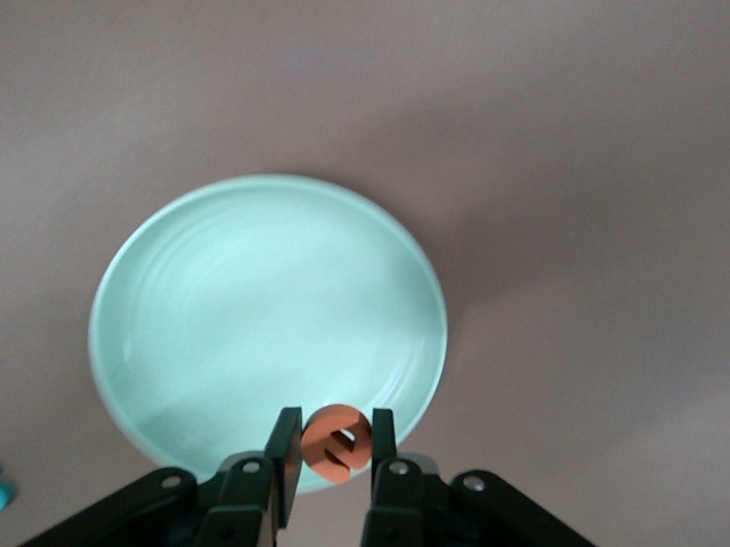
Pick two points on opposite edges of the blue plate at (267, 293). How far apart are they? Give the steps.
True size: about 19.6 cm
Edges: (90, 353), (439, 286)
Size in the image = sqrt((439 - 90)^2 + (353 - 286)^2) = 355 px
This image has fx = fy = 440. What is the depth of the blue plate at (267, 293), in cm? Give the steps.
Depth = focal length * true size / size in the image = 440 * 19.6 / 355 = 24.3 cm
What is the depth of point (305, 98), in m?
0.24
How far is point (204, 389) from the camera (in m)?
0.28
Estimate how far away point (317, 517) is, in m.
0.32
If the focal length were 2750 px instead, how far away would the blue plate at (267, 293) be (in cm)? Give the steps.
Depth = focal length * true size / size in the image = 2750 * 19.6 / 355 = 151.8 cm
